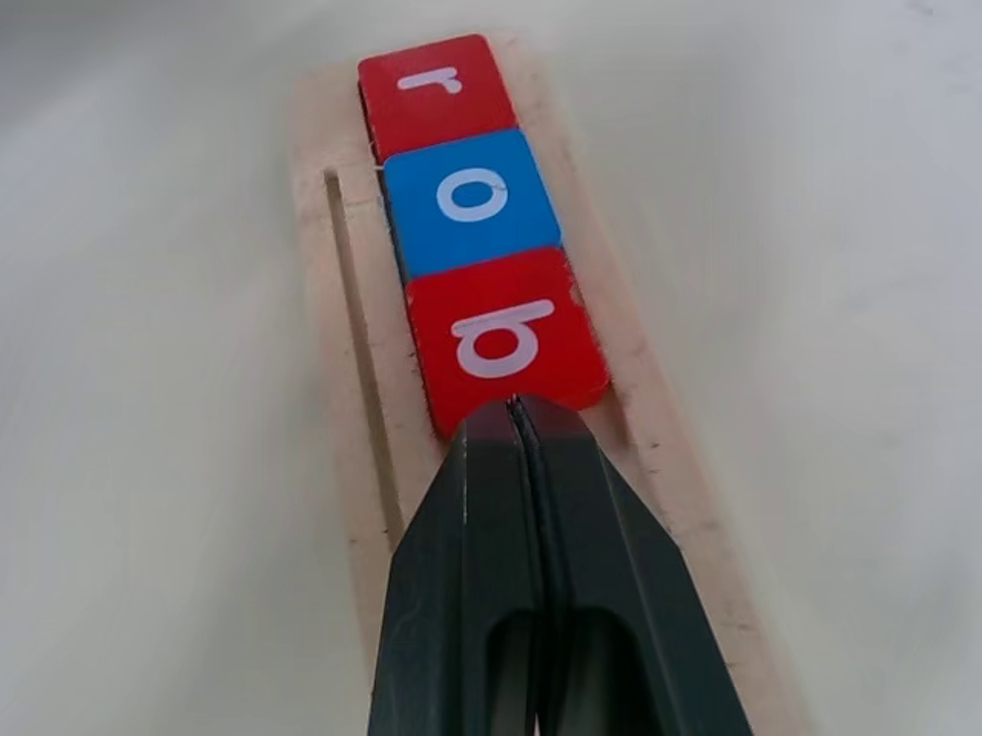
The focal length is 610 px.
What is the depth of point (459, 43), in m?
0.144
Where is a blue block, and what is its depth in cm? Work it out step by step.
Pixel: (468, 200)
Opposite edges: (392, 220), (544, 184)
Size in the image = sqrt((544 - 392)**2 + (220 - 184)**2) = 156 px
Physical size ~ 3.2 cm
Distance = focal length * physical size / size in the image = 610 * 3.2 / 156 = 12.5 cm
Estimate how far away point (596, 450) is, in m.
0.074
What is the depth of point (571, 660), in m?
0.059
